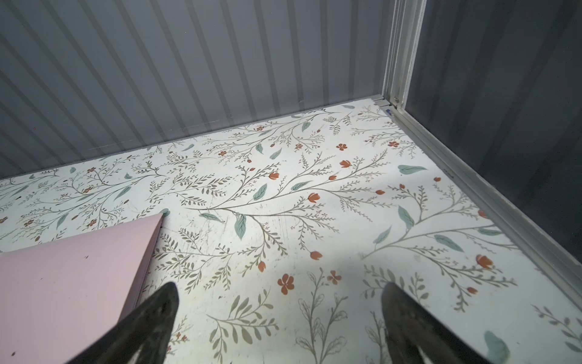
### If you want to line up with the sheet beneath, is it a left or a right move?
right

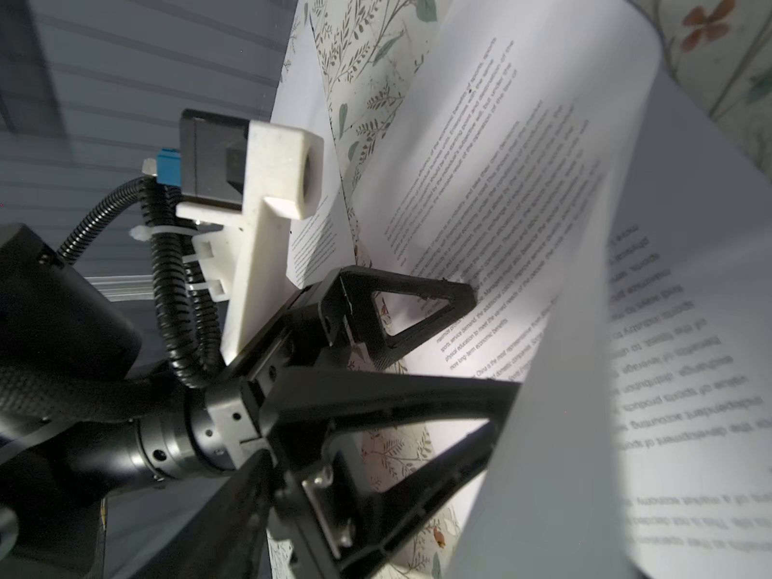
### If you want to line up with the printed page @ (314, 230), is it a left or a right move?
left

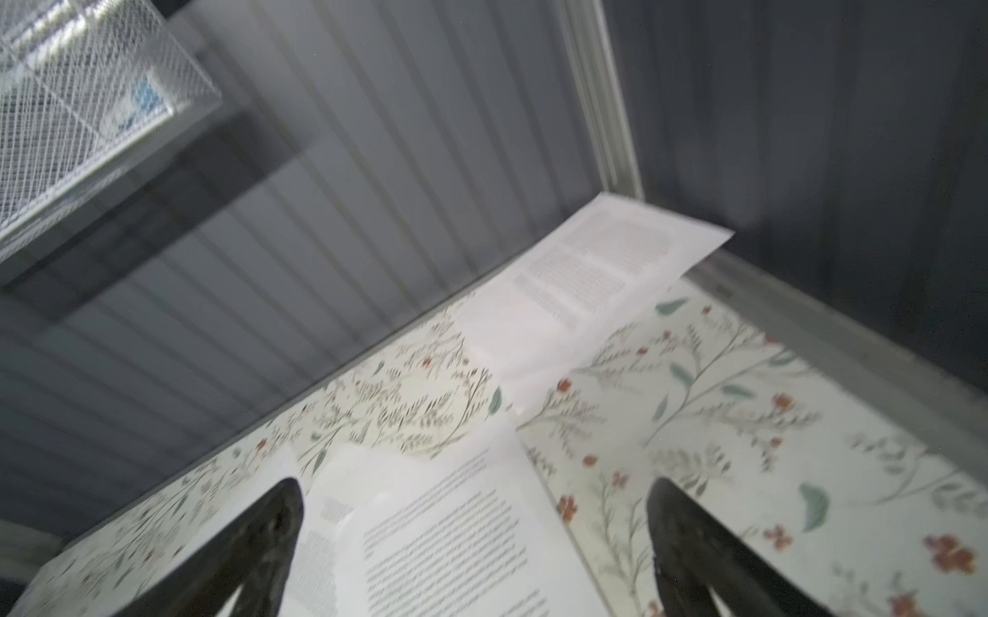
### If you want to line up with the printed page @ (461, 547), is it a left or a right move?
left

